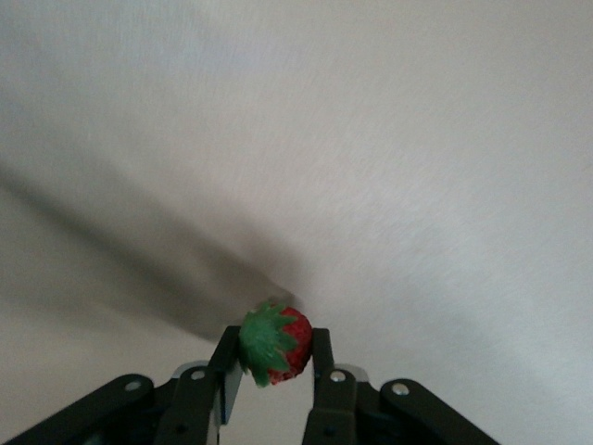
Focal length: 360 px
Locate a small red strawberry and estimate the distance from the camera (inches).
[289, 348], 5.4 in
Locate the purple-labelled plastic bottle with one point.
not in frame
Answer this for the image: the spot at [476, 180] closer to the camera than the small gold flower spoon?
not in view
